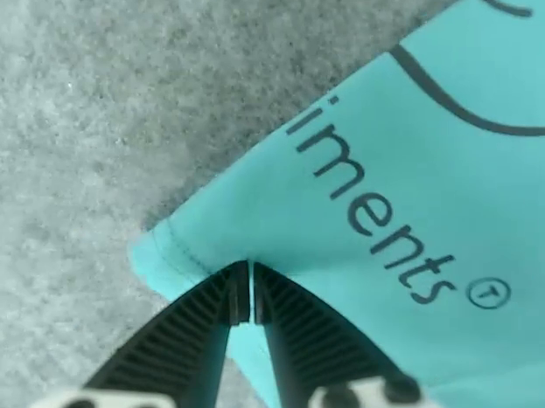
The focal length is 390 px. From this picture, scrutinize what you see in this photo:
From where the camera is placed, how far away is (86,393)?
2.89 inches

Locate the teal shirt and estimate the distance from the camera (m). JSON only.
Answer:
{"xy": [404, 170], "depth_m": 0.121}

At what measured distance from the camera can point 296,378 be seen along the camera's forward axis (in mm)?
84

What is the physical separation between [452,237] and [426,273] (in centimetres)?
1.4

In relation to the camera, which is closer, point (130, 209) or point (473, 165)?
point (473, 165)

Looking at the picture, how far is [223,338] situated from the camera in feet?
0.35

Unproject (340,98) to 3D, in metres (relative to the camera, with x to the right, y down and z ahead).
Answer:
(0.021, -0.032, 0.119)

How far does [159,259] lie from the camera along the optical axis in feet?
0.46

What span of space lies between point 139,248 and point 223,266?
33 millimetres

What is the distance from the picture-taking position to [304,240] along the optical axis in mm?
125

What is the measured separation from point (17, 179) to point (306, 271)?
0.357 feet

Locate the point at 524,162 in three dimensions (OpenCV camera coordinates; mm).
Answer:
(73, -12, 115)

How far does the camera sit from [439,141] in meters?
0.12

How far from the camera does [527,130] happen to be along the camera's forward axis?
11.3 cm

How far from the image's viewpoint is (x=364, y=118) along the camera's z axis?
11.9 cm

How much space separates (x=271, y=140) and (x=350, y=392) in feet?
0.25

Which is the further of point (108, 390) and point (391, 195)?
point (391, 195)

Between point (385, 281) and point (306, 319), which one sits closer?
point (306, 319)
